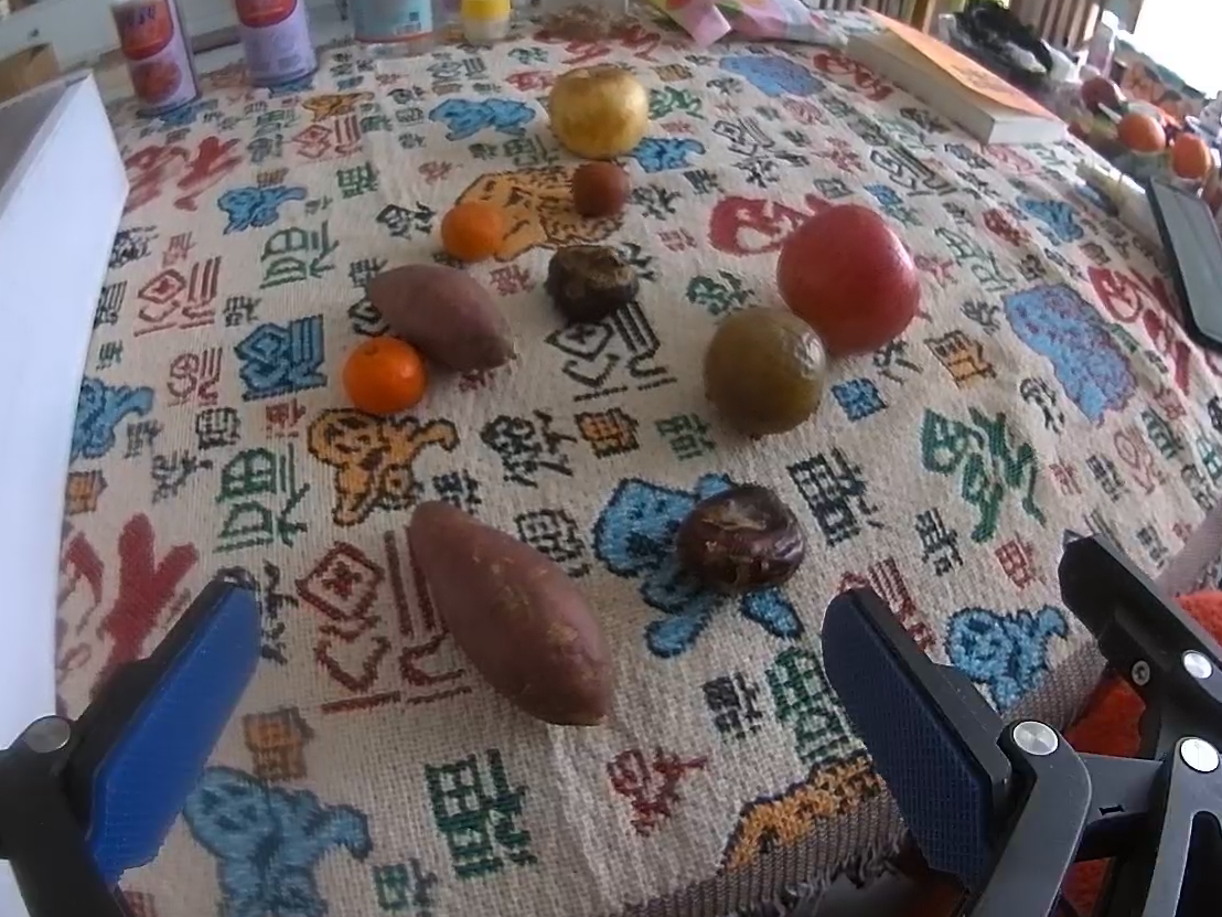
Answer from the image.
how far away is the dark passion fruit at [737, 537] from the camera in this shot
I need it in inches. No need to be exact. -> I'd estimate 8 inches.
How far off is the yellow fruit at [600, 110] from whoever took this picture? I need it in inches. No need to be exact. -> Around 15 inches.
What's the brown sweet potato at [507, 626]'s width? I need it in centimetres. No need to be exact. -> My estimate is 4 centimetres.
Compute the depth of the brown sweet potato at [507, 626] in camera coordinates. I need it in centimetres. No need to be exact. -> The depth is 18 centimetres.
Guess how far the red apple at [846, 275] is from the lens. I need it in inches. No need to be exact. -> Around 10 inches.
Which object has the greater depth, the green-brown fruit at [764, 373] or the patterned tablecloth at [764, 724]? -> It's the green-brown fruit.
